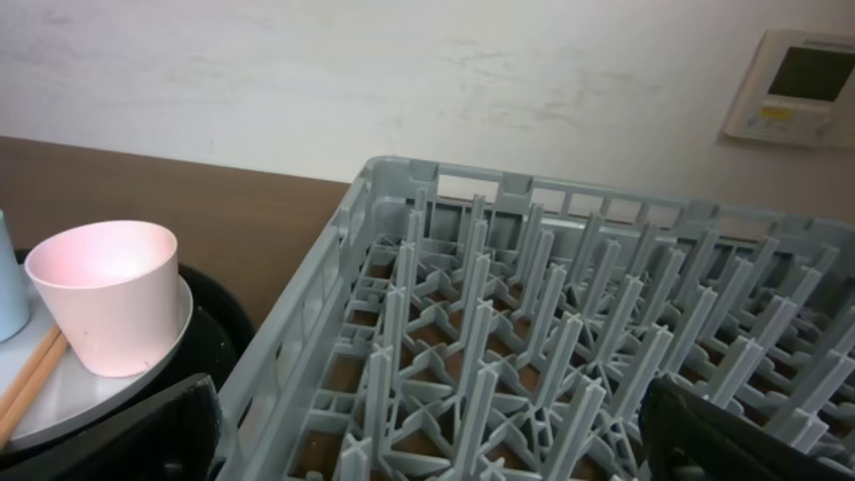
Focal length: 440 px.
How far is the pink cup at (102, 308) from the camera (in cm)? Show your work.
Real size ≈ 10.0 cm
Edge pixels: (100, 224), (104, 376)
Size in the image = sqrt((104 - 100)^2 + (376 - 224)^2) = 152 px
Depth = focal length * real size / size in the image = 440 * 10.0 / 152 = 28.9 cm
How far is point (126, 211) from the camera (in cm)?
49.2
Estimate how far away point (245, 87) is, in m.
0.577
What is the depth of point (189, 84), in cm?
58.1
